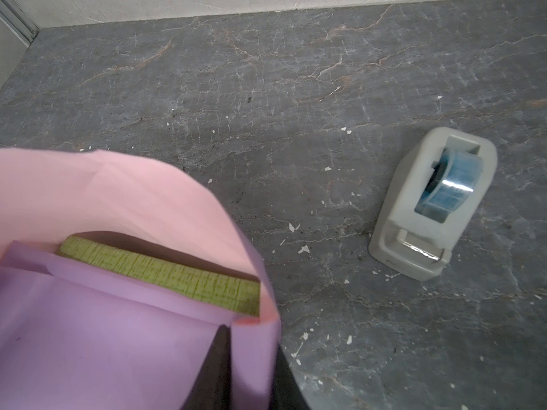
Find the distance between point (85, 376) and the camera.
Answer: approx. 8.5 cm
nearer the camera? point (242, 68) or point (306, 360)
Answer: point (306, 360)
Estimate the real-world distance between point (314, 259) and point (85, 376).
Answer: approx. 18.7 cm
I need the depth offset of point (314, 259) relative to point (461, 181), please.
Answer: approx. 4.7 cm
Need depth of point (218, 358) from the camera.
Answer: approx. 7.1 cm
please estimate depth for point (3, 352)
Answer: approx. 8.5 cm
